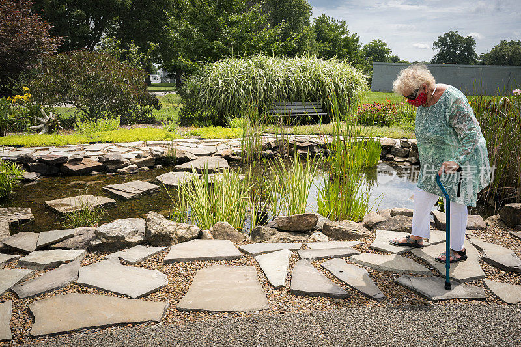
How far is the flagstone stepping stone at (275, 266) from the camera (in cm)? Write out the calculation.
Opposite edges: (276, 251), (276, 288)
Real size ≈ 26.0 cm
Size in pixels = 288 - 251 = 37 px
Focal length ≈ 350 px
Distance = focal length × real size / size in pixels = 350 × 26.0 / 37 = 245.9 cm
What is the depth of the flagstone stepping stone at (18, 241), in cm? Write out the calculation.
Opposite edges: (2, 240), (36, 247)
Real size ≈ 28.9 cm
Size in pixels = √((36 - 2)² + (247 - 240)²) = 35 px
Distance = focal length × real size / size in pixels = 350 × 28.9 / 35 = 289.0 cm
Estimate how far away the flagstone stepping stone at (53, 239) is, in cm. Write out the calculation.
Opposite edges: (37, 242), (75, 229)
Real size ≈ 33.9 cm
Size in pixels = √((75 - 37)² + (242 - 229)²) = 40 px
Distance = focal length × real size / size in pixels = 350 × 33.9 / 40 = 296.6 cm
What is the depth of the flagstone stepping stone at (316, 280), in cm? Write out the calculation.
Opposite edges: (290, 290), (349, 294)
Real size ≈ 36.8 cm
Size in pixels = √((349 - 290)² + (294 - 290)²) = 59 px
Distance = focal length × real size / size in pixels = 350 × 36.8 / 59 = 218.3 cm
